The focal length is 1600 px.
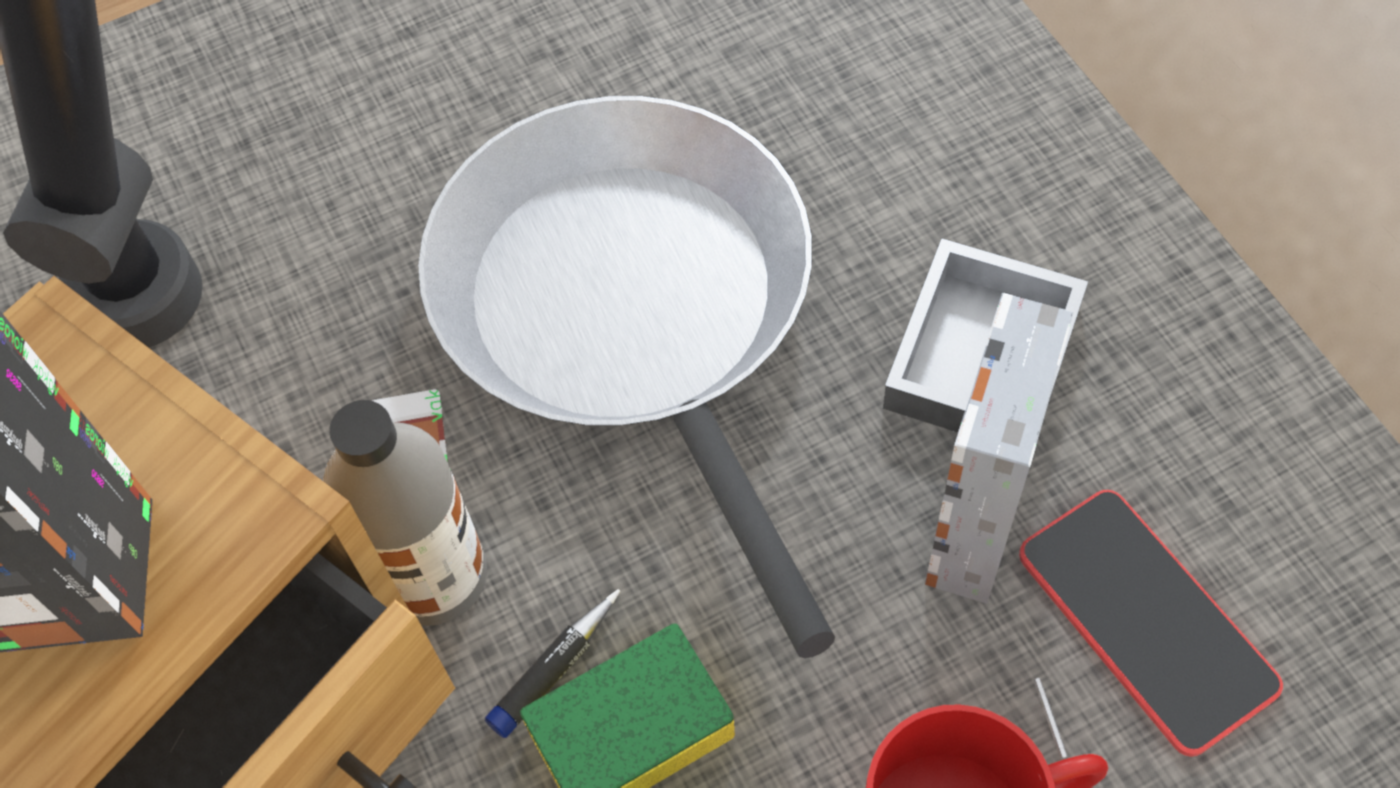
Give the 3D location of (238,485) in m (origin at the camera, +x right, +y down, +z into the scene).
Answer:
(-0.200, 0.040, 0.693)

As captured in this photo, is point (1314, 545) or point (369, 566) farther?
point (1314, 545)

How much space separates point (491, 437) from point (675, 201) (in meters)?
0.201

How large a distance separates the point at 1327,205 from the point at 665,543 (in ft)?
1.789

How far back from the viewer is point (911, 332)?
37.72 inches

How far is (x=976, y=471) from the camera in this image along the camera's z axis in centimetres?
77.3

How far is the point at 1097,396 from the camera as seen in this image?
0.965m

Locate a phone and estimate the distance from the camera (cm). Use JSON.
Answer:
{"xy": [1150, 622], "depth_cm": 88.6}

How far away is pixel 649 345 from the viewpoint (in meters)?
0.991

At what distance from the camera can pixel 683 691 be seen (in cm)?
85.0

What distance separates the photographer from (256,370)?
999 millimetres

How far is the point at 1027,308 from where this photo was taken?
2.597 ft

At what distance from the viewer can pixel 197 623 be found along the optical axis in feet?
2.176

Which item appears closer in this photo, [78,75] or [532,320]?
[78,75]

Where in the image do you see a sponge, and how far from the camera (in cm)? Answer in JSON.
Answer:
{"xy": [631, 717], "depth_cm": 84.5}

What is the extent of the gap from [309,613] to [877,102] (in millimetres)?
527

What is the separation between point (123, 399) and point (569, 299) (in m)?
0.347

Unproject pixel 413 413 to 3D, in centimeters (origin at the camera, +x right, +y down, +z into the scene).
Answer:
(-17.5, 1.2, 97.8)

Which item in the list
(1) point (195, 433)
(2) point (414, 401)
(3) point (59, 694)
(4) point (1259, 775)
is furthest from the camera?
(2) point (414, 401)
